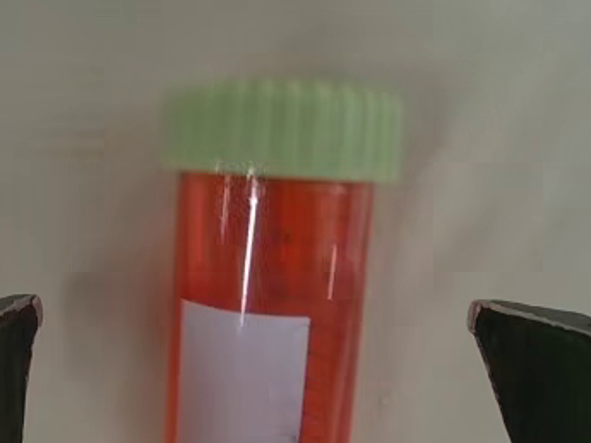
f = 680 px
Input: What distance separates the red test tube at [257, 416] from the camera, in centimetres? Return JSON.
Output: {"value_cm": 9.4}
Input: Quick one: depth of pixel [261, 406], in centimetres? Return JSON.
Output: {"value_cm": 9.4}
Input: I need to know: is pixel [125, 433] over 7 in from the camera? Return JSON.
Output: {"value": false}
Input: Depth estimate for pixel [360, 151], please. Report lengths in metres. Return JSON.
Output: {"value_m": 0.103}
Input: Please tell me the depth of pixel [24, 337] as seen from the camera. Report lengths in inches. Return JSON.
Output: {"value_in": 3.5}
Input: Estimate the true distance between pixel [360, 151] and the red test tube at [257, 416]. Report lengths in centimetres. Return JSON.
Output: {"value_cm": 4.2}
